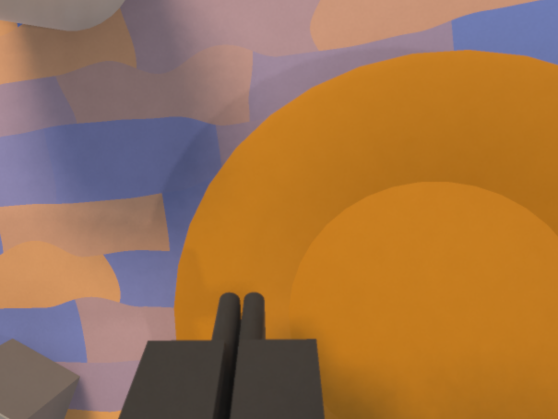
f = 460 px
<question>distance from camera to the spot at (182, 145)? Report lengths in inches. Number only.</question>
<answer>5.8</answer>
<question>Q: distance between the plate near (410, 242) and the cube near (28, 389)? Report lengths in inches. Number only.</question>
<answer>5.3</answer>
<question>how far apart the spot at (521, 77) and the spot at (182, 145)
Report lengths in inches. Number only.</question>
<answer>3.9</answer>
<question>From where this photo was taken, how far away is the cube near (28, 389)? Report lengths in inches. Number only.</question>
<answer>6.1</answer>
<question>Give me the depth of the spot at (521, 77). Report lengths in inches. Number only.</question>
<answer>4.4</answer>
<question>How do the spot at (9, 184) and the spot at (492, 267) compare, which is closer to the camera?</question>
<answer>spot at (492, 267)</answer>
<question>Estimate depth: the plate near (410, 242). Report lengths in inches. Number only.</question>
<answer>5.3</answer>
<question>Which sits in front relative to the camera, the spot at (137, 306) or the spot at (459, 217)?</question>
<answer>spot at (459, 217)</answer>
